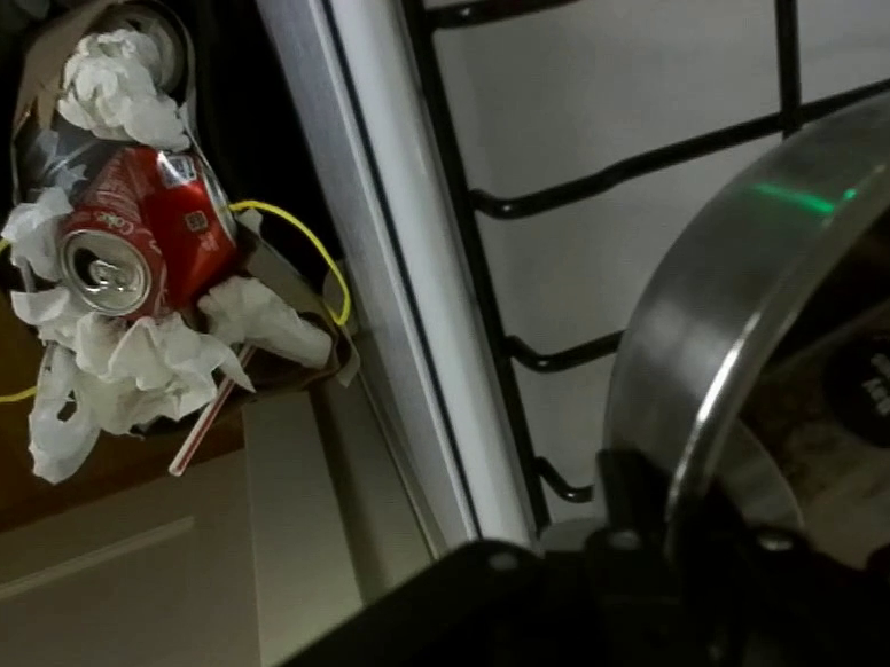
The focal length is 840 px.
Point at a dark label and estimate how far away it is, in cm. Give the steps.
Position in the image: (884, 379)
Endpoints: (886, 332), (886, 447)
Apparent size = 447 - 332 = 115 px
Real size: about 3.0 cm
Distance = focal length * real size / apparent size = 840 * 3.0 / 115 = 21.9 cm
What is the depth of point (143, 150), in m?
0.51
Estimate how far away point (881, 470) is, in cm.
23.1
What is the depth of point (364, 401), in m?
1.04
